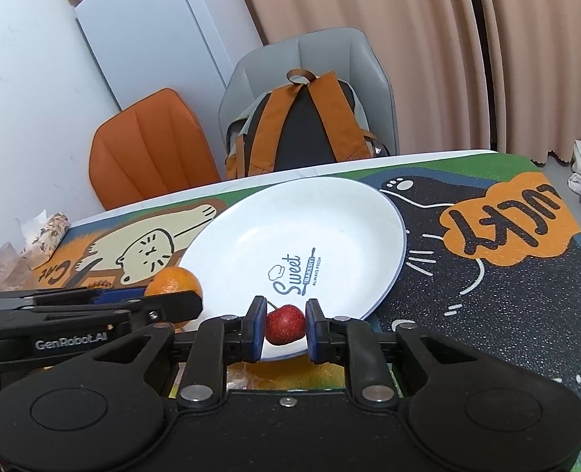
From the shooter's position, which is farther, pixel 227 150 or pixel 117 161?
pixel 117 161

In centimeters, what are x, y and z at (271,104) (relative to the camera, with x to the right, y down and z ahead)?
(-4.4, -31.6, 69.3)

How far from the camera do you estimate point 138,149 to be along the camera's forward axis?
1027mm

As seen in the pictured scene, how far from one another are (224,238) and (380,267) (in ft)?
0.55

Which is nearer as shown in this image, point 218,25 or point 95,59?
point 218,25

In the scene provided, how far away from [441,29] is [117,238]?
4.689 feet

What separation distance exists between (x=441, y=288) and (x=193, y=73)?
41.68 inches

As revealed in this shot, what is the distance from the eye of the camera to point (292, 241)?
0.31m

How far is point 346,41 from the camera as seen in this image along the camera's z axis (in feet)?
2.05

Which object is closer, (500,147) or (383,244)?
(383,244)

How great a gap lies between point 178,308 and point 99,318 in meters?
0.06

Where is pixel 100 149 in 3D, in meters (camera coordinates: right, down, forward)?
(-0.724, -0.325, 0.979)

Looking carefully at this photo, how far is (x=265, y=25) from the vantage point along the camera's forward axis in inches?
46.28

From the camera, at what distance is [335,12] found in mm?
1090

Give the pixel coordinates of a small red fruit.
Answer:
[285,322]

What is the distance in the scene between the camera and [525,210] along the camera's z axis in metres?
0.24

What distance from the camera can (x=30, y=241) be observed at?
534mm

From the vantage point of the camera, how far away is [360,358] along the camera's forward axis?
74 mm
